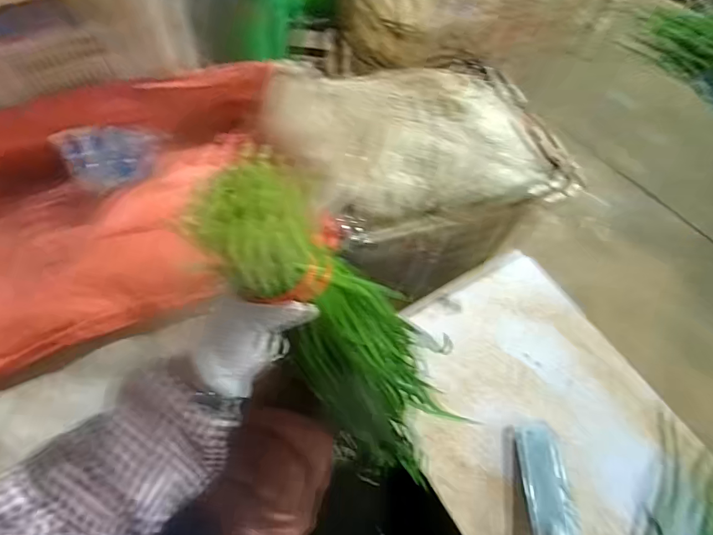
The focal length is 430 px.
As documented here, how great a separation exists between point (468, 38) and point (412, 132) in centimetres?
47.7

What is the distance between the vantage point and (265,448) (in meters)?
0.54

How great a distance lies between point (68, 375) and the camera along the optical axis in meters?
0.63

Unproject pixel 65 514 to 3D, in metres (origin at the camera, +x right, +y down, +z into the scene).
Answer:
(-0.221, 0.187, 0.328)

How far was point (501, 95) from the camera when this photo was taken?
988 millimetres

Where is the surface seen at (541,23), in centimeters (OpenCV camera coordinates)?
(47.2, -62.1, 111.0)

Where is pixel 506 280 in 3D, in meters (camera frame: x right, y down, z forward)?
(0.272, 0.024, 0.791)

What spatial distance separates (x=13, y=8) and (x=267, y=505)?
764 mm

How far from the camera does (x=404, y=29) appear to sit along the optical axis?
1012 mm

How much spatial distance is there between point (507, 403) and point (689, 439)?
0.27 metres

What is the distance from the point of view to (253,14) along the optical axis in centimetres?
101.7

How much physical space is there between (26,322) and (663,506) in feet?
3.17

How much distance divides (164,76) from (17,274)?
41.7cm

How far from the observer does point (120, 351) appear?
66.0 centimetres

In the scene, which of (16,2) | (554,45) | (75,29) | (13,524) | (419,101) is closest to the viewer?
(13,524)

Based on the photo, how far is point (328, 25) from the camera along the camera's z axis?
1365mm

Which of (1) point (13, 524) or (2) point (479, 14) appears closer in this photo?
(1) point (13, 524)

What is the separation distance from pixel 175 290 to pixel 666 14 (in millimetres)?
2161

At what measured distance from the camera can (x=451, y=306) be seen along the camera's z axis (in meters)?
0.81

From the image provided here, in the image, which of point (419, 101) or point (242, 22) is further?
point (242, 22)

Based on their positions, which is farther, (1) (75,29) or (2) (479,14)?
(2) (479,14)

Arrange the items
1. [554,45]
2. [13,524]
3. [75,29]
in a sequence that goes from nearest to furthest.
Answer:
[13,524]
[75,29]
[554,45]

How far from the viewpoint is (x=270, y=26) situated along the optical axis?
3.573 ft
